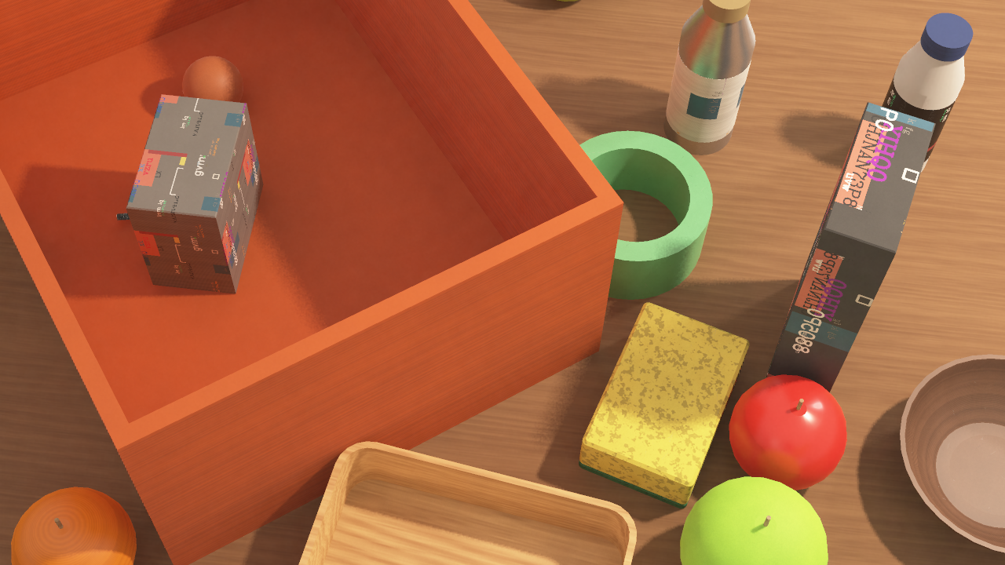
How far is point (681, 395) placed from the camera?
0.875m

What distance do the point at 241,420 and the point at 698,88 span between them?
0.399m

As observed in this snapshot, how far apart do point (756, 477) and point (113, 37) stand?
22.17 inches

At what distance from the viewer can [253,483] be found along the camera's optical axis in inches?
31.96

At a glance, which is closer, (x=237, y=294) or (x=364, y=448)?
(x=364, y=448)

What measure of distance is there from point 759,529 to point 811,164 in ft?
1.080

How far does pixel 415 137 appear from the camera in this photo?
101.8cm

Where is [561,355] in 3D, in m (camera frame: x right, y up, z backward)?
(0.038, -0.046, -0.905)

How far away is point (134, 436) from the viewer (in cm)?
70.6

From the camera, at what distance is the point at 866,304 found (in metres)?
0.797

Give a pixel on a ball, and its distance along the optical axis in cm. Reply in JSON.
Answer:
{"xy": [213, 80], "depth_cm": 99.0}

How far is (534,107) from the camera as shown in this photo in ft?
2.697

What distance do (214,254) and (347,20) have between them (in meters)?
0.256

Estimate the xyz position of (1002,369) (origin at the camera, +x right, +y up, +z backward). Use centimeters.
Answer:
(31.6, -5.5, -89.7)

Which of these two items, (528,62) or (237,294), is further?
(528,62)

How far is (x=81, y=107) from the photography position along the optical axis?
1025mm

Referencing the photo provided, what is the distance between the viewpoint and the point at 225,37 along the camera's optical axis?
106.3 centimetres

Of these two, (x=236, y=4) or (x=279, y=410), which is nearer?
(x=279, y=410)
